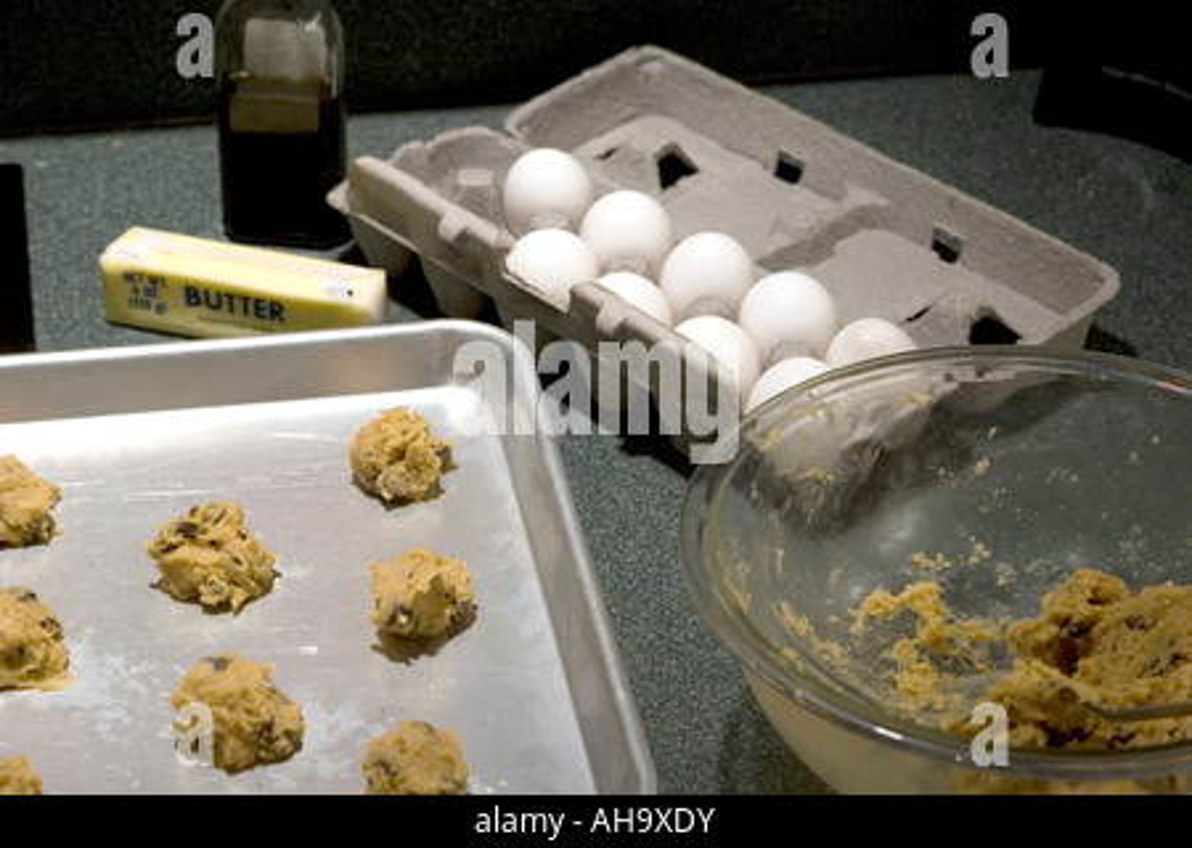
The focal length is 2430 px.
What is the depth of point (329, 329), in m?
0.980
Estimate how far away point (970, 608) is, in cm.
88.7
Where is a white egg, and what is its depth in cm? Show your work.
Position in the image: (788, 316)
Edges: (743, 308), (838, 324)
Apparent span = sqrt((838 - 743)^2 + (324 - 308)^2) = 96 px
Real span: about 3.8 cm
Depth = focal length * real span / apparent span = 2430 * 3.8 / 96 = 96.2 cm
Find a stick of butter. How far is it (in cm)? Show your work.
Position in the image: (231, 287)
Edges: (101, 274), (385, 300)
Apparent span = sqrt((385 - 101)^2 + (300 - 274)^2) = 285 px
Real span: about 11.6 cm
Depth = focal length * real span / apparent span = 2430 * 11.6 / 285 = 98.9 cm
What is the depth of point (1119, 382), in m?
0.887
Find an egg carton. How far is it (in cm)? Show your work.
Position in the image: (727, 194)
Edges: (335, 189), (1113, 274)
Apparent span = sqrt((1113 - 335)^2 + (274 - 189)^2) = 783 px
Real span: about 33.3 cm
Depth = focal length * real span / apparent span = 2430 * 33.3 / 783 = 103.3 cm
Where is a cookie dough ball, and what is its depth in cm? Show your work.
Position in the image: (239, 711)
Edges: (189, 674), (292, 753)
Apparent span = sqrt((292 - 189)^2 + (753 - 674)^2) = 130 px
Real span: about 4.5 cm
Depth = focal length * real span / apparent span = 2430 * 4.5 / 130 = 84.1 cm
